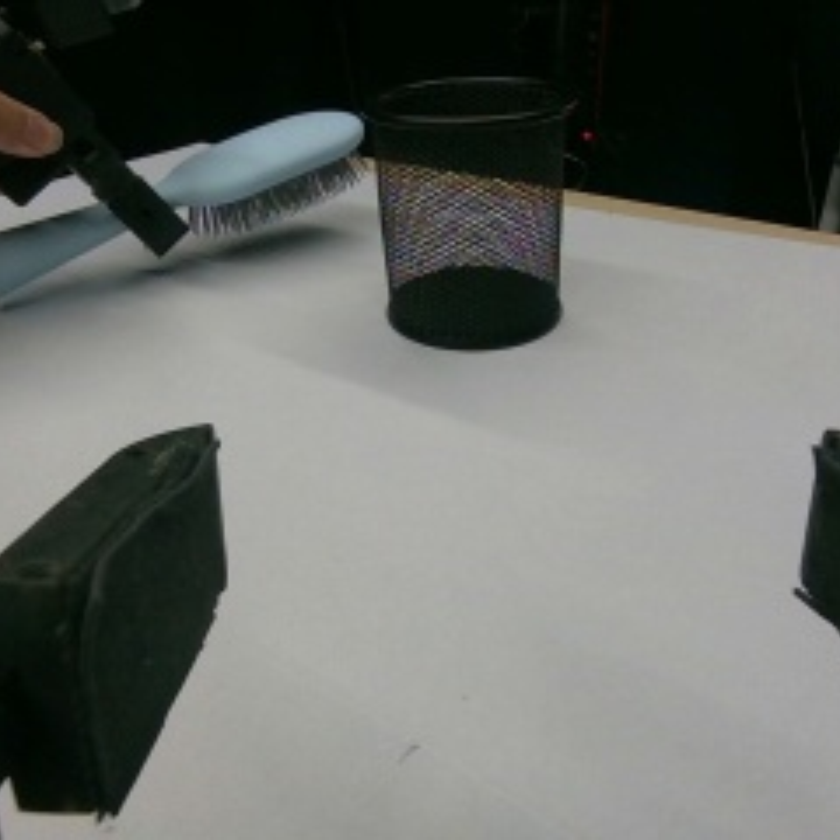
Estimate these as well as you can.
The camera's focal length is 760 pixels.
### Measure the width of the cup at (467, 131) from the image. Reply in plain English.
The cup at (467, 131) is roughly 75 millimetres across.

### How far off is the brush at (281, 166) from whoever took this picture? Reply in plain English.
The brush at (281, 166) has a depth from the camera of 406 millimetres.

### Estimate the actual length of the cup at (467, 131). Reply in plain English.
A ruler laid along the cup at (467, 131) would read about 127 millimetres.

